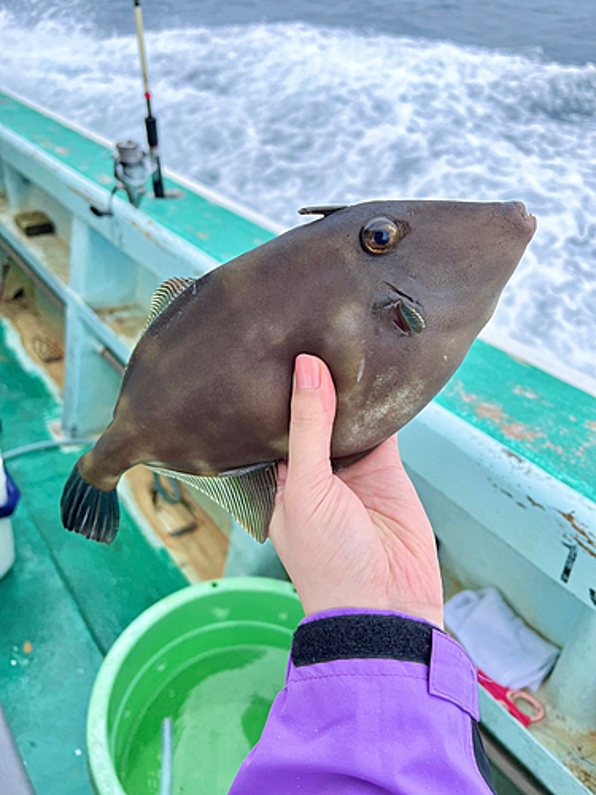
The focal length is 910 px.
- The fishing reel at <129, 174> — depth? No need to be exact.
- 121 cm.
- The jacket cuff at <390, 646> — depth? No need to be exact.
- 55 cm.
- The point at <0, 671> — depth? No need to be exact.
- 96 cm.
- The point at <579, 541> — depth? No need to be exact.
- 71 cm.
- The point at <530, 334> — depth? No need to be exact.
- 154 cm.
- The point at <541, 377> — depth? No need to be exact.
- 92 cm.
